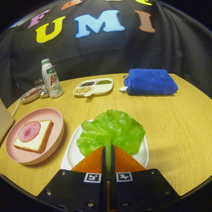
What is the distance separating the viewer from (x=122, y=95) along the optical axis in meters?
0.319

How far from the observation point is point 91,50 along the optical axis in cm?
56.8

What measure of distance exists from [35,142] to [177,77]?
28.40 inches

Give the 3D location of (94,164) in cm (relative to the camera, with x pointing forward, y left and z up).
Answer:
(8.7, 1.3, -7.3)

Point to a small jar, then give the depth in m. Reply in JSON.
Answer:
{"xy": [42, 87], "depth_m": 0.392}

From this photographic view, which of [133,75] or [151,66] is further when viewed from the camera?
[151,66]

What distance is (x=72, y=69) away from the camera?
65.0cm

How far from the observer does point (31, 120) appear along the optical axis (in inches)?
9.59

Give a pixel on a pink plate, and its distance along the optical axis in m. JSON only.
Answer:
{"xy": [53, 118], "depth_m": 0.237}

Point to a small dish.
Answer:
(29, 95)

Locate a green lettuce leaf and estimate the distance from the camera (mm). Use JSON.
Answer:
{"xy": [111, 129], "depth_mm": 165}

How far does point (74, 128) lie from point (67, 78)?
0.613 metres

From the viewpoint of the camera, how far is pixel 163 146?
138mm

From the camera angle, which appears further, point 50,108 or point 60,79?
point 60,79

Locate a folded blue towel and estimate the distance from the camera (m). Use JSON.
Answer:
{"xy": [151, 82], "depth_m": 0.275}

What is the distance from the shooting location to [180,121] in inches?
7.00

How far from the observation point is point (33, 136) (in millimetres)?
165

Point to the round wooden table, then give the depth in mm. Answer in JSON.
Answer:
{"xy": [183, 124], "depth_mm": 168}

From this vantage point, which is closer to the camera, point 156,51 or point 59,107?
point 59,107

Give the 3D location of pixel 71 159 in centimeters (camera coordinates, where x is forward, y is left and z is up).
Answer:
(13.2, 6.0, -10.2)

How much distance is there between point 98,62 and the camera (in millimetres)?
618

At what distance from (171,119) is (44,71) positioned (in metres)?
0.467

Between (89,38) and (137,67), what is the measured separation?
430mm
